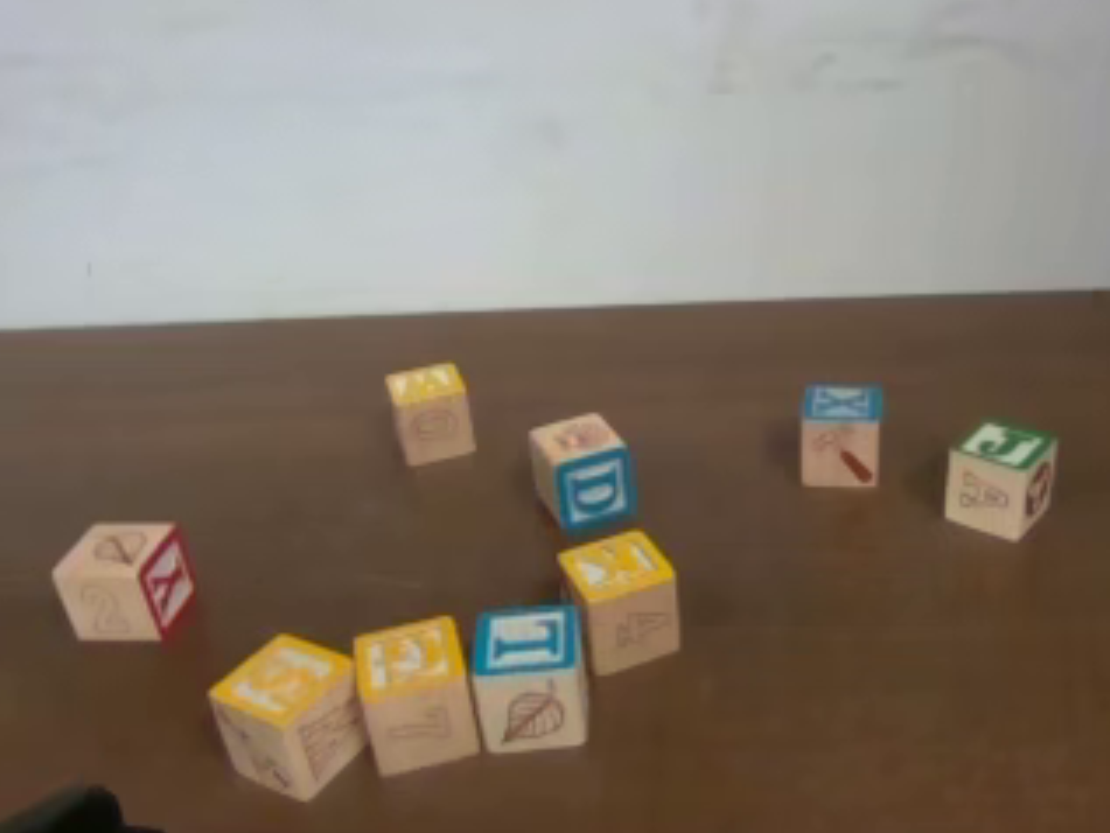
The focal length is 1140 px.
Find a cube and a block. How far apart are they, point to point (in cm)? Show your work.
Cube: at (285, 701), depth: about 31.9 cm
Block: at (414, 701), depth: about 32.3 cm
Difference in the image plane: about 3.5 cm
Depth difference = 32.3 - 31.9 = 0.4 cm
Distance = sqrt(difference in the image plane^2 + depth difference^2) = sqrt(3.5^2 + 0.4^2) = 3.5 cm
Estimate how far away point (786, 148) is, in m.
0.585
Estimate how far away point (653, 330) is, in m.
0.596
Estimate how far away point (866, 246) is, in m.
0.611
